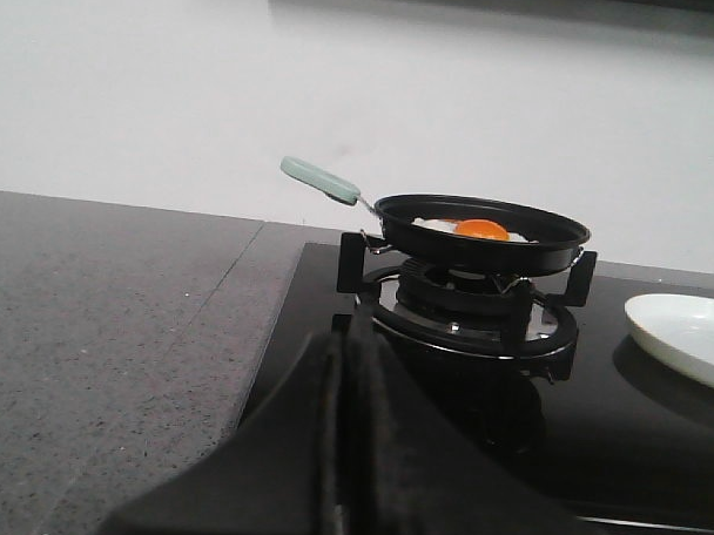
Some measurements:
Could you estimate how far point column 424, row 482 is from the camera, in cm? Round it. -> around 6 cm
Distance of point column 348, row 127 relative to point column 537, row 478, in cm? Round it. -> around 51 cm
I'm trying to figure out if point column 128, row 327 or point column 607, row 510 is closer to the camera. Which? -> point column 607, row 510
